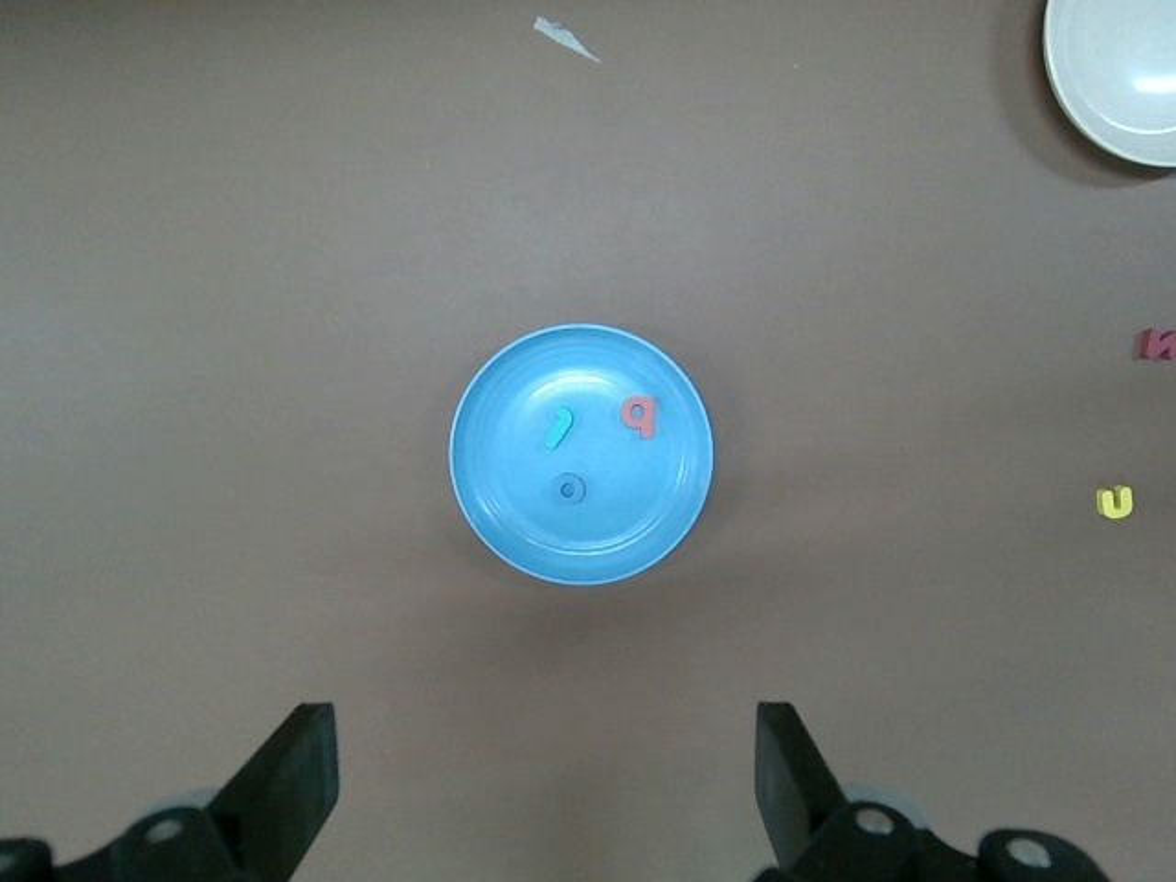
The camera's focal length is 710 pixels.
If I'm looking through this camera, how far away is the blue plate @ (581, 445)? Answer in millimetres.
About 548 millimetres.
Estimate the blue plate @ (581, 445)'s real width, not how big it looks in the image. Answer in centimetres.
About 19.5 centimetres.
